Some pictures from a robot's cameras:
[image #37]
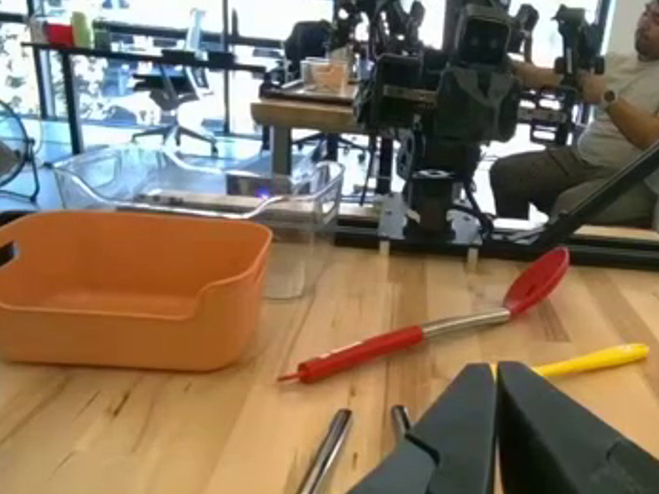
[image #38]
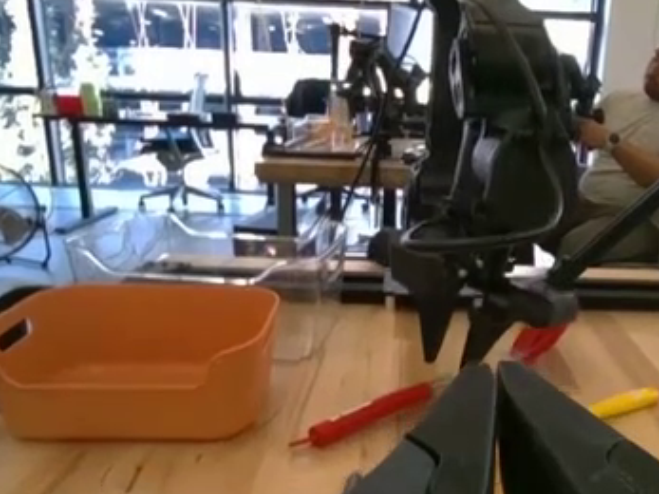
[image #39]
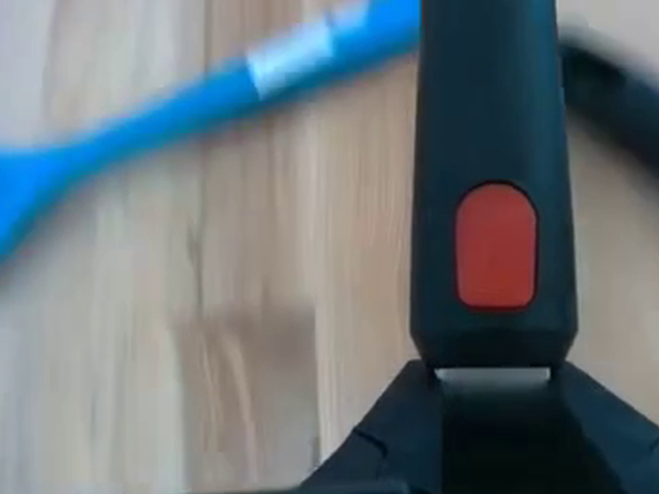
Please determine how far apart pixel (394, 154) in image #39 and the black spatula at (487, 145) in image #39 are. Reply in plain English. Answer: Estimated: 3.7 in.
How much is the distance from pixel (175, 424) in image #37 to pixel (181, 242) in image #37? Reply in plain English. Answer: That's roughly 7.8 in.
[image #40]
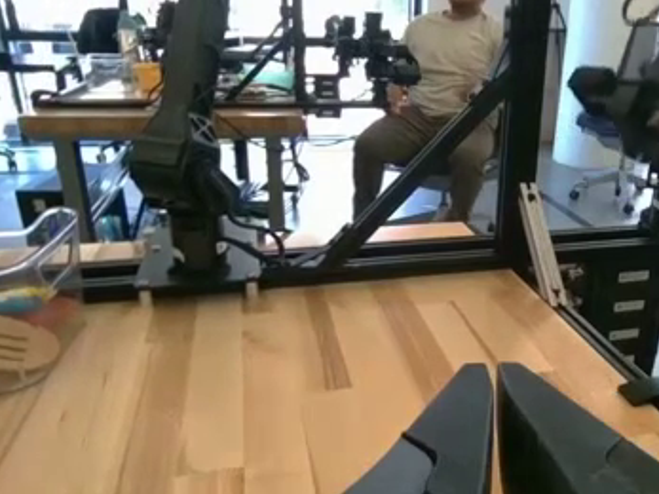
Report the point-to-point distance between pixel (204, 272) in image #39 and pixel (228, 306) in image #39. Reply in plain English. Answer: That's roughly 0.5 in.
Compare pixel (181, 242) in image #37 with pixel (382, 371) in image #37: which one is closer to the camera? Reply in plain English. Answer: Pixel (382, 371) in image #37.
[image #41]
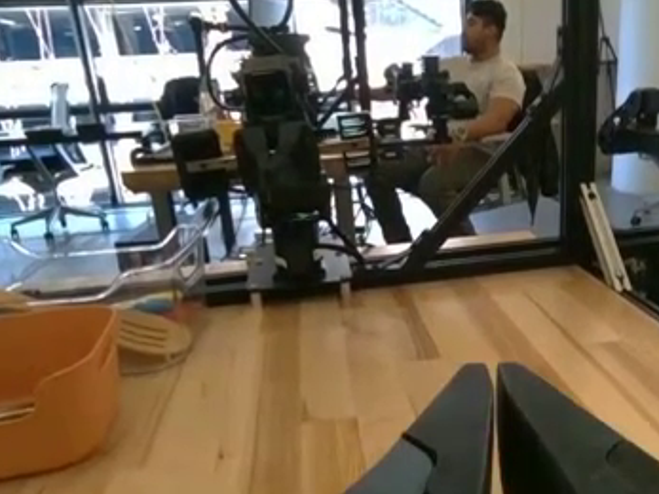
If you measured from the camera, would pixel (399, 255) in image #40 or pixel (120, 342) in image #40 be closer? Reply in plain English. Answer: Pixel (120, 342) in image #40 is in front.
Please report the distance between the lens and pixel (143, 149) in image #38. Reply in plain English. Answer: Looks like 163.9 in.
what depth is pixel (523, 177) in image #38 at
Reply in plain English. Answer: Somewhere near 15.6 in.
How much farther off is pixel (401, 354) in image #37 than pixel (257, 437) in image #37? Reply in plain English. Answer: Depth difference is 4.2 in.
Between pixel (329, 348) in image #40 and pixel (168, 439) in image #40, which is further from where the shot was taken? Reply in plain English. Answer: I'd go with pixel (329, 348) in image #40.
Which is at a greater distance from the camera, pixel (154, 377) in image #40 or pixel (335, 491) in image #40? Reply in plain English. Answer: It's pixel (154, 377) in image #40.
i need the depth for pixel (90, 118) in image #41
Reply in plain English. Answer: Somewhere near 170.5 in.
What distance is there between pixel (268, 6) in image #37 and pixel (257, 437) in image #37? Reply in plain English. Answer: roughly 151.9 in
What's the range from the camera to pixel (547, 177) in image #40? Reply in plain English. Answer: Looks like 150.4 in.
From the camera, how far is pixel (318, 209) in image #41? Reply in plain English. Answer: It's about 29.1 in away.
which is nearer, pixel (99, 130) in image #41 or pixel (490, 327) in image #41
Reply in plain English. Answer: It looks like pixel (490, 327) in image #41 is nearer.
